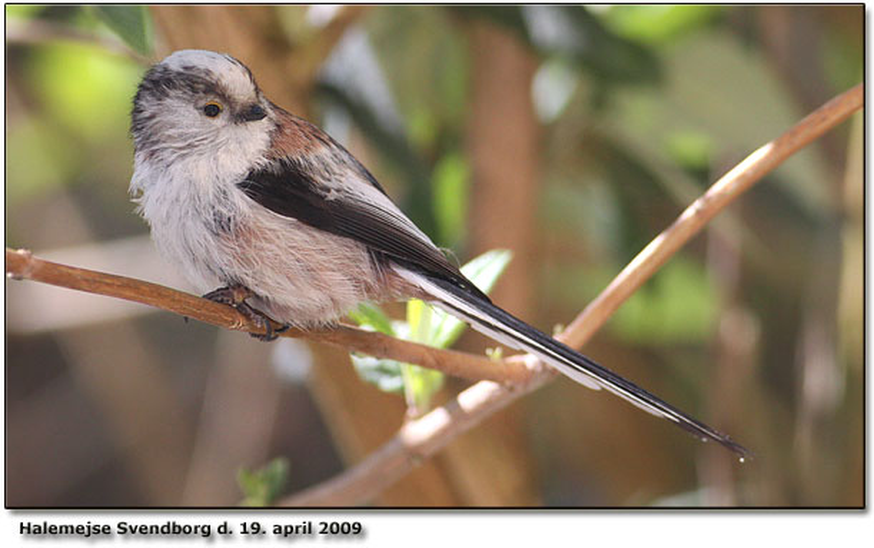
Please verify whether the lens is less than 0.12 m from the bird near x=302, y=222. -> nope
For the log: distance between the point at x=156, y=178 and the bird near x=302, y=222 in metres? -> 0.028
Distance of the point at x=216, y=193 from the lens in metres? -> 0.260
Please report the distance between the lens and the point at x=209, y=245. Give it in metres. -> 0.260
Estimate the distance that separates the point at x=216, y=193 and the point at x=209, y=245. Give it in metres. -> 0.010
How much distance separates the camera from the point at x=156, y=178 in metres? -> 0.263
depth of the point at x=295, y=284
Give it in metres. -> 0.265
